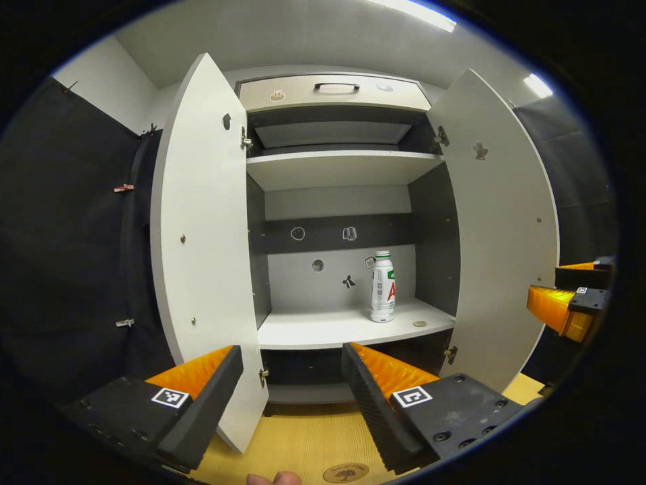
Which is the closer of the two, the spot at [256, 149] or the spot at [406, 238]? the spot at [256, 149]
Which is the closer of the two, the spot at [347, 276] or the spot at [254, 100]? the spot at [254, 100]
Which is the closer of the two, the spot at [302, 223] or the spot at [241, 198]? the spot at [241, 198]
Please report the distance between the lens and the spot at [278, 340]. 423 millimetres
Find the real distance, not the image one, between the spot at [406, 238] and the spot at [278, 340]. 545 millimetres
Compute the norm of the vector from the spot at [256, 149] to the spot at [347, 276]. 529 millimetres
